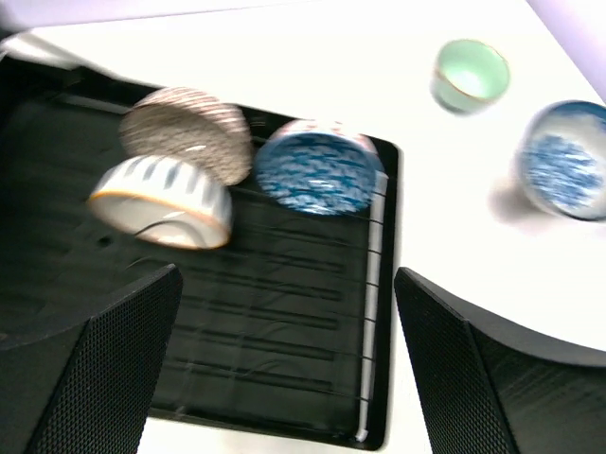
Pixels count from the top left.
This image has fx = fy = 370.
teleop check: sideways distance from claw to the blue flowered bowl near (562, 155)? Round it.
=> Right by 26 cm.
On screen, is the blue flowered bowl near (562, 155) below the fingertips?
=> No.
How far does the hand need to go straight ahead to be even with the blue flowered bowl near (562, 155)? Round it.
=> Approximately 21 cm.
